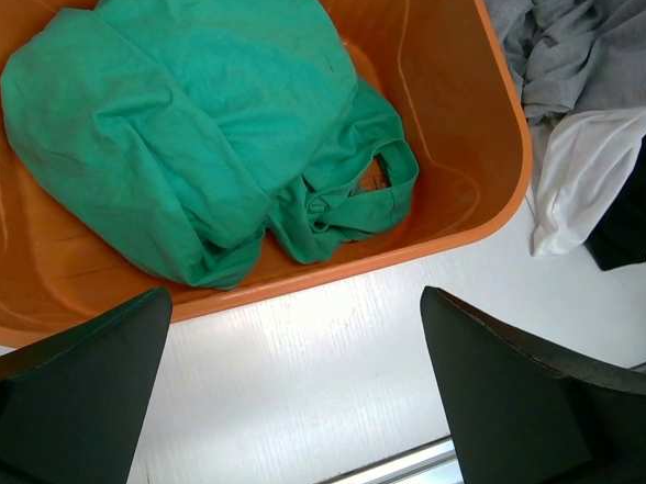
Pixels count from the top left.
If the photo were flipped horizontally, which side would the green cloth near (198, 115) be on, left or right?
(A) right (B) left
(A)
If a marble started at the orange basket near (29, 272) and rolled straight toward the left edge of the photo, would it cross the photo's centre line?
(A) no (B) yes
(A)
